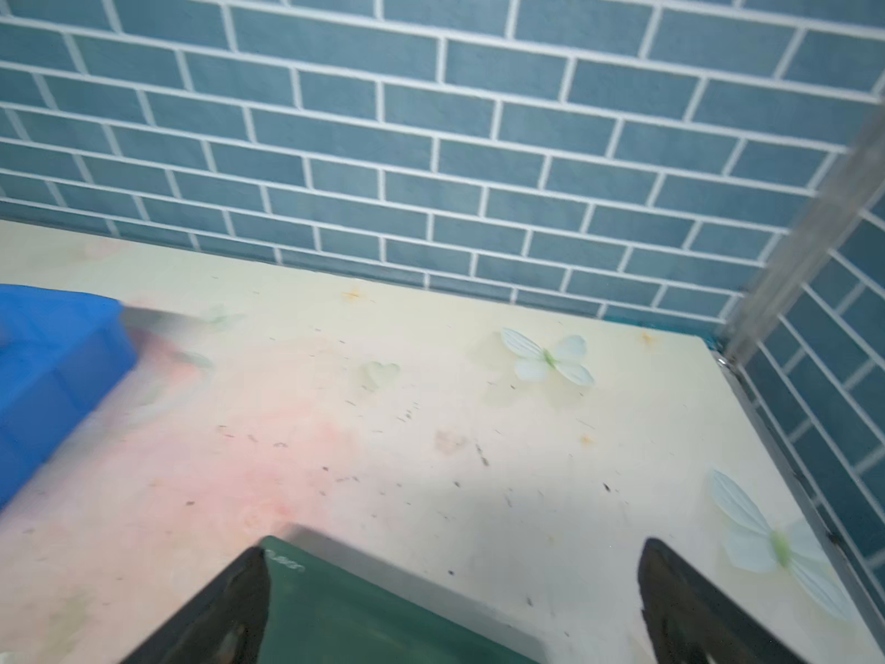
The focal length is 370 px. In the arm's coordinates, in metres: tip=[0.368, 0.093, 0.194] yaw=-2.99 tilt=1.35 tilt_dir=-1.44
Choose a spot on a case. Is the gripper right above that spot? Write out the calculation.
Case: at (368, 615)
Where the gripper would land: below the image
Error right in the image: about -0.032 m
Error up in the image: about 0.032 m
Image right, in the arm's axes = (cos(yaw), sin(yaw)) = (cos(-2.99), sin(-2.99)) = (-0.989, -0.151)
Image up, in the arm's axes = (-sin(yaw), cos(yaw)) = (0.151, -0.989)
Move = error right * image right + error up * image up = -0.032 * (-0.989, -0.151) + 0.032 * (0.151, -0.989) = (0.036, -0.027) m
New position = tip + move = (0.368, 0.093) + (0.036, -0.027) = (0.404, 0.066) m
Length of the move = sqrt(0.036^2 + (-0.027)^2) = 0.045 m
Lined up (within 0.02 m)? 0.045 >= 0.02, so no
